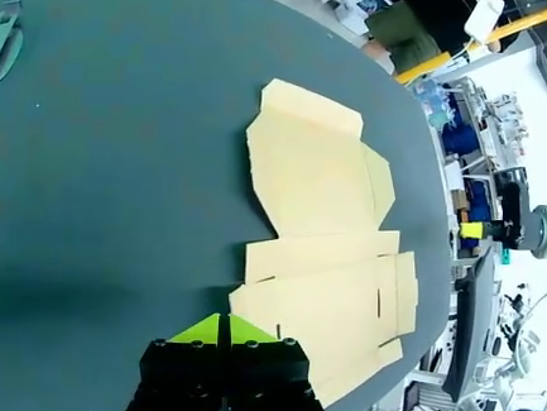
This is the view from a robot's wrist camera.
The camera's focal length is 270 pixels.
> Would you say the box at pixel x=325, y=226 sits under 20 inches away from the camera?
Yes.
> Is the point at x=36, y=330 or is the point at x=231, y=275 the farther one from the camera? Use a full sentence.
Between the point at x=36, y=330 and the point at x=231, y=275, the more distant from the lens is the point at x=231, y=275.
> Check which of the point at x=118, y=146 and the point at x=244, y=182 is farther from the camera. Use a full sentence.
Between the point at x=244, y=182 and the point at x=118, y=146, the one that lies farther from the camera is the point at x=244, y=182.
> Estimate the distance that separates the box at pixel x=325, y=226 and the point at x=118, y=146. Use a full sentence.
A straight line from the box at pixel x=325, y=226 to the point at x=118, y=146 would be 9.0 inches long.
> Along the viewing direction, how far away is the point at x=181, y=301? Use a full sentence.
Measured from the camera, the point at x=181, y=301 is 7.5 inches away.
